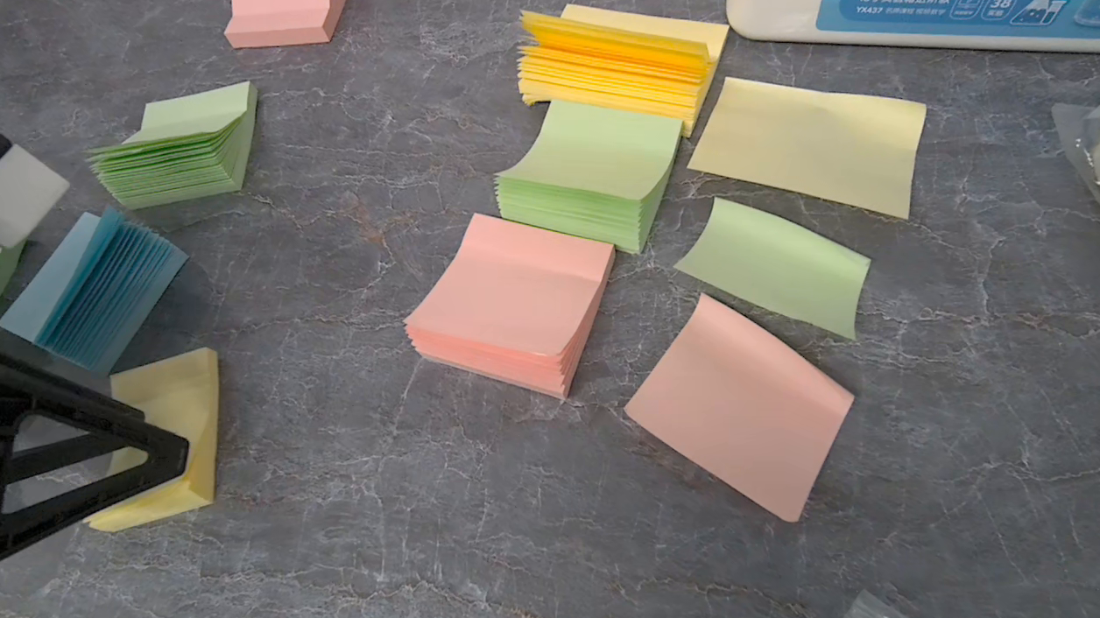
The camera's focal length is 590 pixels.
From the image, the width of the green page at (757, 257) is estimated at 4.2 cm.
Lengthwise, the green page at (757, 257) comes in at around 7.6 cm.
